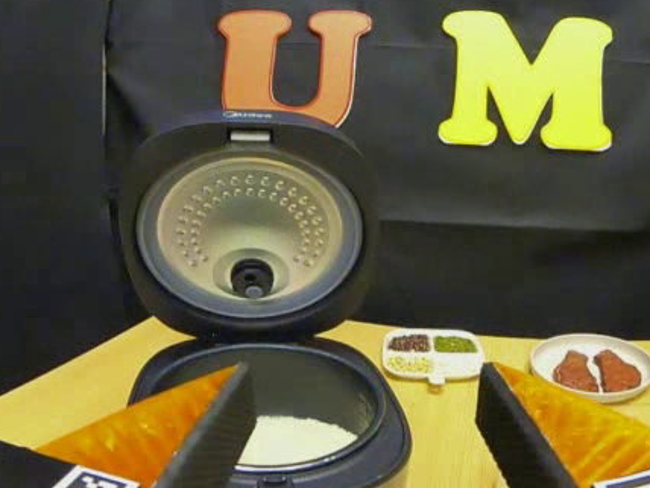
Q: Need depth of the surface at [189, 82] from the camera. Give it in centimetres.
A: 96.6 cm.
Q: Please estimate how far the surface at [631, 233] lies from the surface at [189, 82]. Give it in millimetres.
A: 1013 mm.
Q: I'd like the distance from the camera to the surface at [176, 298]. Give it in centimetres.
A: 45.3 cm.
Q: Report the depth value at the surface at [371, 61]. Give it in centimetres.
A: 91.4 cm.
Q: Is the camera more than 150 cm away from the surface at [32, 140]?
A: No.
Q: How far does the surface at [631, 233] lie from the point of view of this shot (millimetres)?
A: 865 mm.
